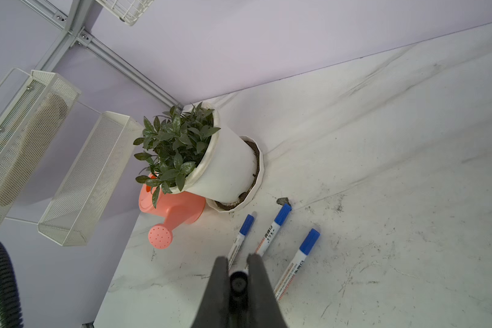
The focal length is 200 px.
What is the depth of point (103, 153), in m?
0.61
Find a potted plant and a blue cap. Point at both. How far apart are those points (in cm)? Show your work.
Potted plant: pixel (202, 161), depth: about 30.9 cm
Blue cap: pixel (312, 237), depth: about 29.2 cm
Gap across the image: about 18.8 cm
Depth gap = 30.9 - 29.2 = 1.7 cm
Straight-line distance = sqrt(gap across the image^2 + depth gap^2) = sqrt(18.8^2 + 1.7^2) = 18.9 cm
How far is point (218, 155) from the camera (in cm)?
33.1
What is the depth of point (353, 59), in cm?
38.1
